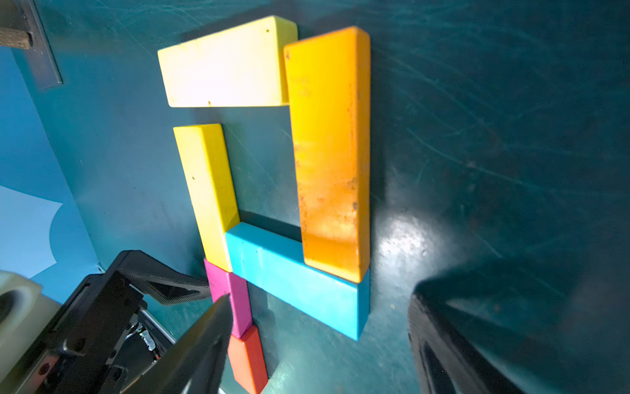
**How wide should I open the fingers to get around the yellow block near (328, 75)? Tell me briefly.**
The yellow block near (328, 75): about 30 millimeters.

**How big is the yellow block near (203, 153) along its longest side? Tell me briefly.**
90 millimeters or so.

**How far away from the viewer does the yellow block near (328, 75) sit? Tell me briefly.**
75 millimeters from the camera.

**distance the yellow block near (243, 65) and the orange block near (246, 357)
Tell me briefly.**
approx 193 millimeters

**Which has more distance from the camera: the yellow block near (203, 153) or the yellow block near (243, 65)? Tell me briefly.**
The yellow block near (203, 153), it's more distant.

